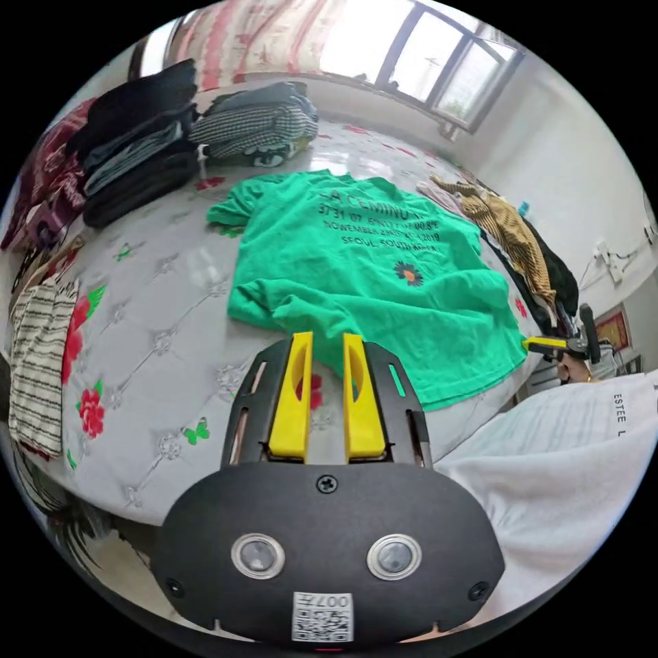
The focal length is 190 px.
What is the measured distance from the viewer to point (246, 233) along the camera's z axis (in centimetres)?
27.6

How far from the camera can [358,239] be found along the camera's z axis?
34.0cm

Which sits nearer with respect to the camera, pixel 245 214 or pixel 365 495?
pixel 365 495

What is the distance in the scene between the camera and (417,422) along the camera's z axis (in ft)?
0.23

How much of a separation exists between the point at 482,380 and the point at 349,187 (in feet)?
1.66

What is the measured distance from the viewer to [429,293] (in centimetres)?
30.8

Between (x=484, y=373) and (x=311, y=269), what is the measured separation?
0.36 meters

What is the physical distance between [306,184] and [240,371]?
42.5 centimetres

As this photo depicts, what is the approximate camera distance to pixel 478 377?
0.28 metres

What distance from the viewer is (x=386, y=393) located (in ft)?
0.27

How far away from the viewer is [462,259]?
0.38 metres

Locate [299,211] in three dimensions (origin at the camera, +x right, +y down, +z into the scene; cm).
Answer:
(-6.0, -22.9, 31.6)

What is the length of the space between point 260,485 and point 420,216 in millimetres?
576

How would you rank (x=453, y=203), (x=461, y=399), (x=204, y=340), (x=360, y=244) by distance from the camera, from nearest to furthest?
1. (x=204, y=340)
2. (x=461, y=399)
3. (x=360, y=244)
4. (x=453, y=203)

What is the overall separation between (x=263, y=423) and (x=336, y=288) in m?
0.24

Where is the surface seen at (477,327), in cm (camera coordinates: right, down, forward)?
(27.4, -1.3, 30.0)

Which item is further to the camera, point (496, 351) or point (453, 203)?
point (453, 203)

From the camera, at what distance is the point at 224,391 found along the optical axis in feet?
0.68

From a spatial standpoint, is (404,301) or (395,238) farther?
(395,238)

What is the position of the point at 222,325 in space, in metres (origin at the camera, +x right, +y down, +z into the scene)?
(-0.147, -0.012, 0.237)

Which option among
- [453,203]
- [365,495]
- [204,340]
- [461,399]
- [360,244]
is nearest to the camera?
[365,495]

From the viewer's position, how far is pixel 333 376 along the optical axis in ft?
0.80

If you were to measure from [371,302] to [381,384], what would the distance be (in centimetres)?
19.2
